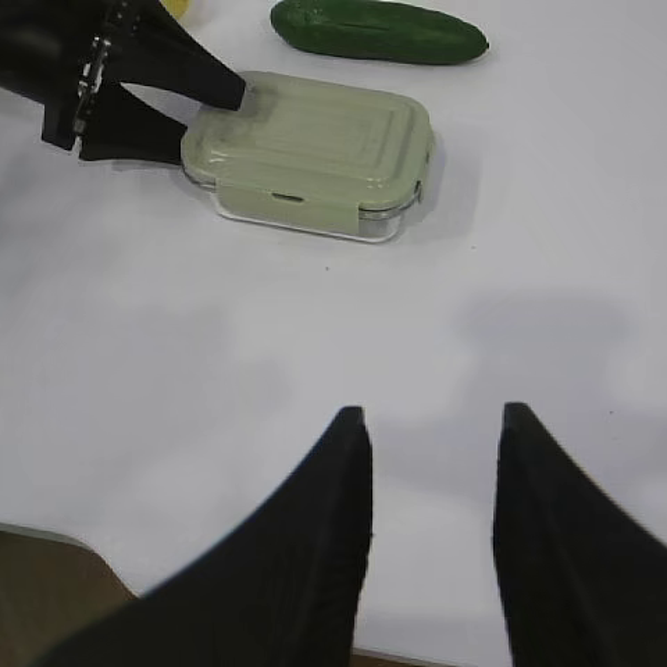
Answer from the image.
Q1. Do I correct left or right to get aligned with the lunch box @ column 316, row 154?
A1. left

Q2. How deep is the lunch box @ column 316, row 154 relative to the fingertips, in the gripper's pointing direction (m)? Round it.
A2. 0.32 m

